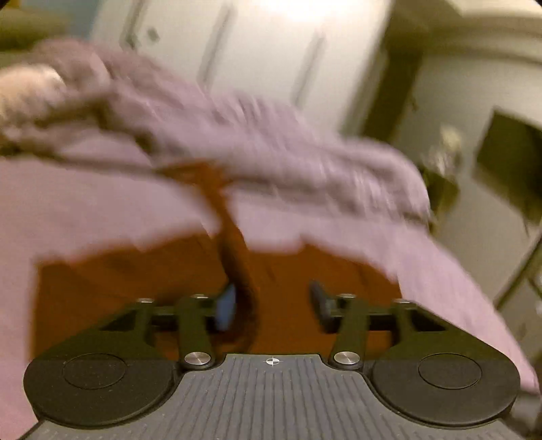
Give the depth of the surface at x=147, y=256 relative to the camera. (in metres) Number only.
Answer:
0.308
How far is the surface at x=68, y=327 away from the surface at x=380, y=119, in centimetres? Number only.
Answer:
409.1
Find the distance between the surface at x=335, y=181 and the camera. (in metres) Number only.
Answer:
0.671
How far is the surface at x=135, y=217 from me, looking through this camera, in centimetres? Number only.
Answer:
37.6
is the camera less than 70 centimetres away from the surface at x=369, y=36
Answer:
No
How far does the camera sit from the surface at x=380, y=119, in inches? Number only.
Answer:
133.7
